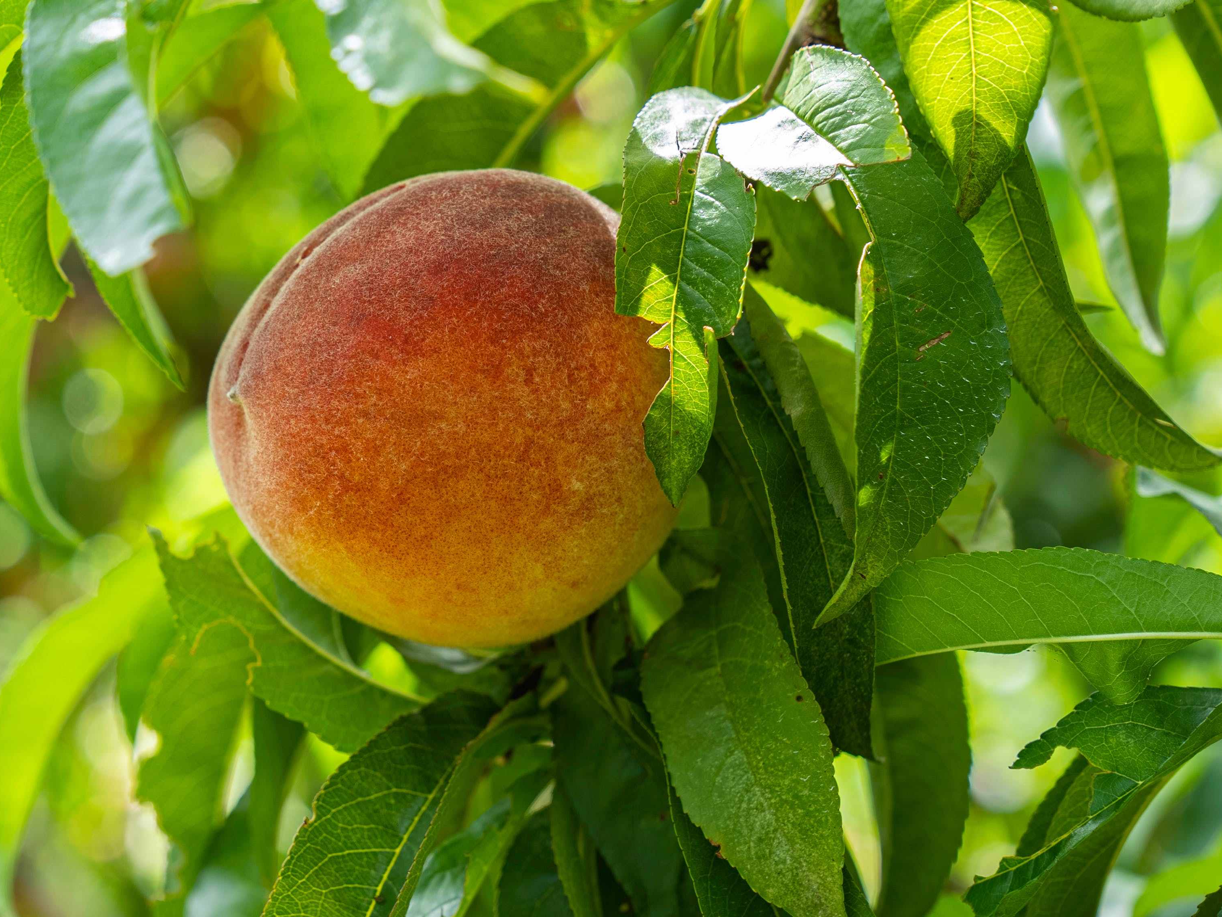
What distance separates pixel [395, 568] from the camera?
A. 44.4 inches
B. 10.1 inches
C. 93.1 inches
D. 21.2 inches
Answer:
B.
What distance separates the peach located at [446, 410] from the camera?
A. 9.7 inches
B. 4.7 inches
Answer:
A.
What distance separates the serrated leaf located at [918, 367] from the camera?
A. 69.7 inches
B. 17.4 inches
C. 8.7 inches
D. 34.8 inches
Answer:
C.
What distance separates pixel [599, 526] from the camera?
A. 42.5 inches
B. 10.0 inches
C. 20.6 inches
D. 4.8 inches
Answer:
B.
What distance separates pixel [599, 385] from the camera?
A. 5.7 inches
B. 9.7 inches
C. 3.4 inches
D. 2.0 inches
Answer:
B.
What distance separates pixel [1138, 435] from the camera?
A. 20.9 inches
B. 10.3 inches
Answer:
B.
